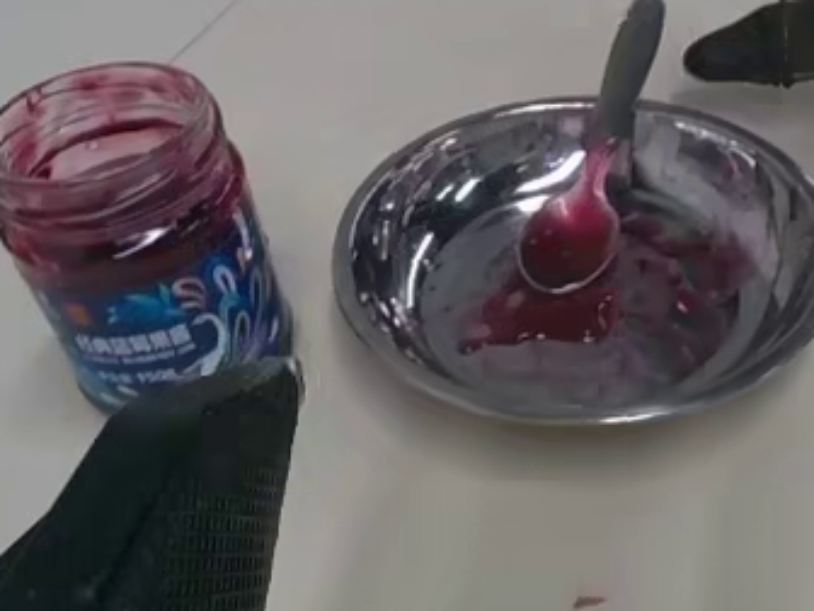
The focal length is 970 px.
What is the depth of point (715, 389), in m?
0.22
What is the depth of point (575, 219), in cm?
28.1
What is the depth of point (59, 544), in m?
0.06
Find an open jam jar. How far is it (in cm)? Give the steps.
Pixel: (139, 233)
Opposite edges: (16, 264), (247, 191)
Size in the image = sqrt((247 - 16)^2 + (264 - 191)^2) = 242 px
Actual size: about 5.1 cm
Depth = focal length * actual size / size in the image = 970 * 5.1 / 242 = 20.4 cm
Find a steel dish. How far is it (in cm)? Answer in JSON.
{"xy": [618, 372], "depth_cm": 24.8}
